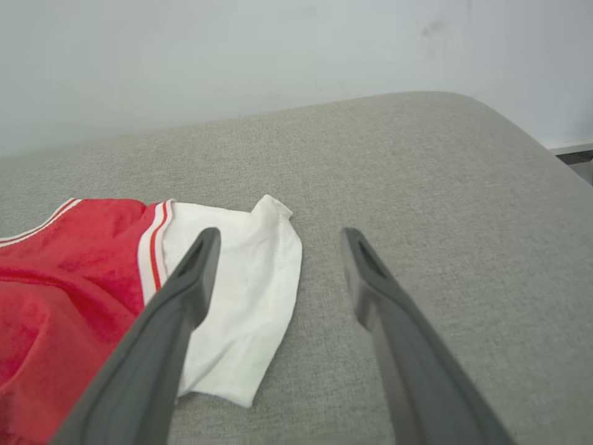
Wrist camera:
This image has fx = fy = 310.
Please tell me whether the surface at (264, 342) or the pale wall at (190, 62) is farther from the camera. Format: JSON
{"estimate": "pale wall at (190, 62)"}
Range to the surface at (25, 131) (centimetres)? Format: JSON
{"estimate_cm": 49.2}
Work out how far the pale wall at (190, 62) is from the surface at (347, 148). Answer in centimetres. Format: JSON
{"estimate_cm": 33.1}
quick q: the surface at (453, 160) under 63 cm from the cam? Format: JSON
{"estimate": true}
